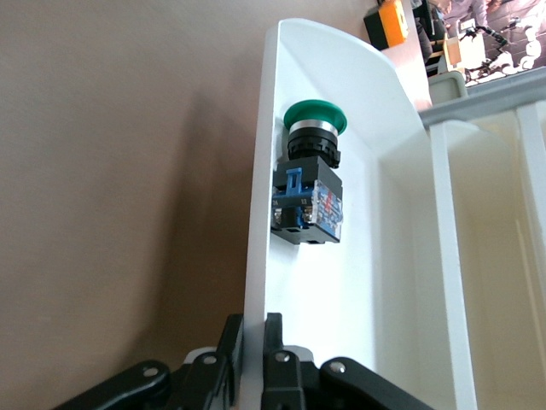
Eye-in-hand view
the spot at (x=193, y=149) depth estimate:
251 mm
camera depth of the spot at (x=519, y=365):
448 mm
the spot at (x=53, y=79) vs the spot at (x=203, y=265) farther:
the spot at (x=203, y=265)
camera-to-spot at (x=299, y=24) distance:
223 mm
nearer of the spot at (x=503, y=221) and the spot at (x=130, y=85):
the spot at (x=130, y=85)
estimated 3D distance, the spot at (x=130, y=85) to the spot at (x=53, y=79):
46 mm
